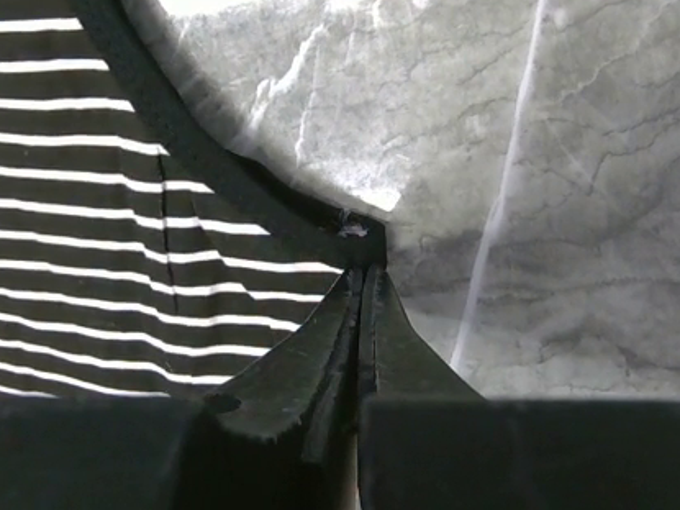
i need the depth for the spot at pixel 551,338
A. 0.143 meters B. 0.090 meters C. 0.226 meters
A.
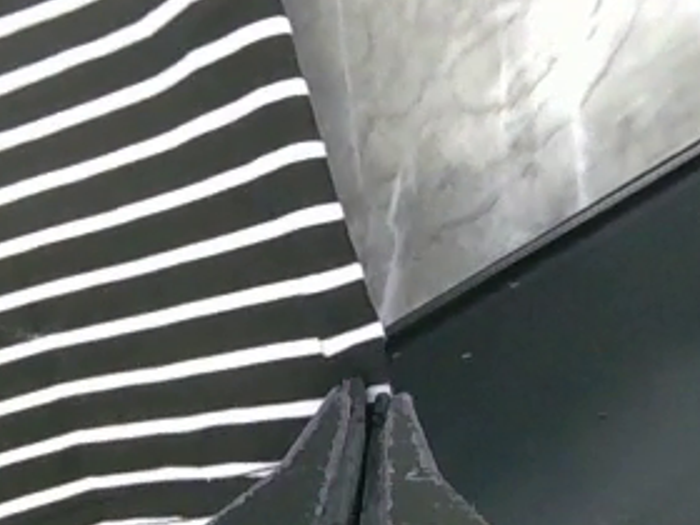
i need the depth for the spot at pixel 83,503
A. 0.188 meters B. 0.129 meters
A.
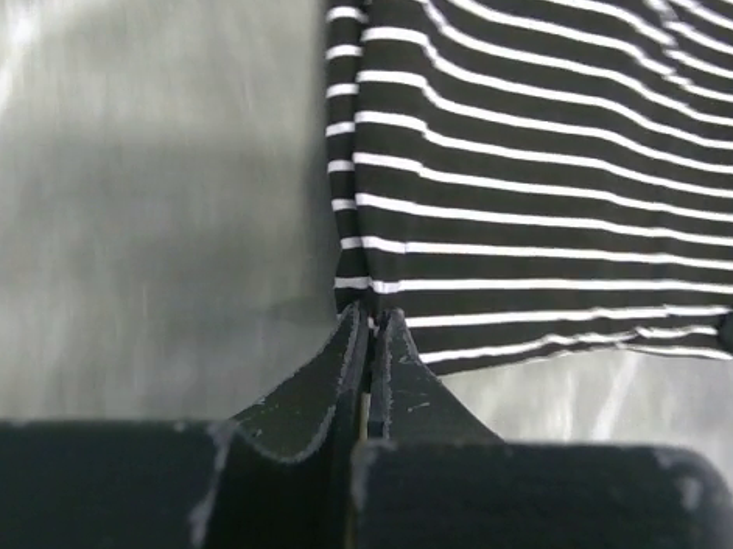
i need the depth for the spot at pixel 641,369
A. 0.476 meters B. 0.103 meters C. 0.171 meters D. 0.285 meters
D.
